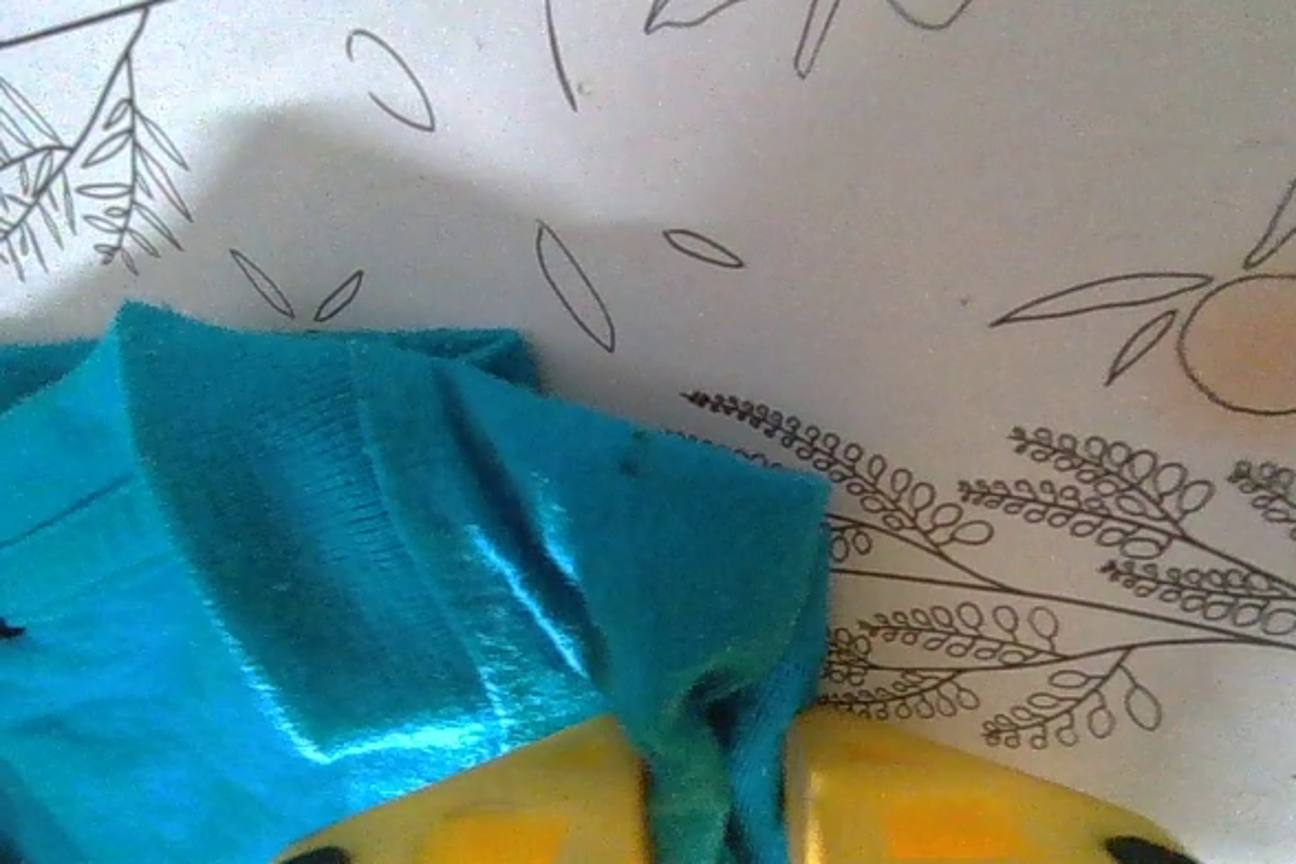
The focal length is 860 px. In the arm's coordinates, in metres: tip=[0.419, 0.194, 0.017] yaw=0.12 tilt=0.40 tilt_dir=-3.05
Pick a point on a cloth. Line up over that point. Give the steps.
Cloth: at (320, 571)
Where the gripper would land: (722, 750)
Offset right in the picture ≈ -0.033 m
Offset up in the picture ≈ 0.026 m
Picture right, in the arm's axes = (cos(yaw), sin(yaw)) = (cos(0.12), sin(0.12)) = (0.993, 0.120)
Picture up, in the arm's axes = (-sin(yaw), cos(yaw)) = (-0.120, 0.993)
Move = offset right × picture right + offset up × picture up = -0.033 × (0.993, 0.120) + 0.026 × (-0.120, 0.993) = (-0.036, 0.022) m
Target = tip + move = (0.419, 0.194) + (-0.036, 0.022) = (0.383, 0.216) m
Length of the move = √((-0.036)² + 0.022²) = 0.042 m
Lined up before moving (within 0.02 m)? 0.042 ≥ 0.02, so no
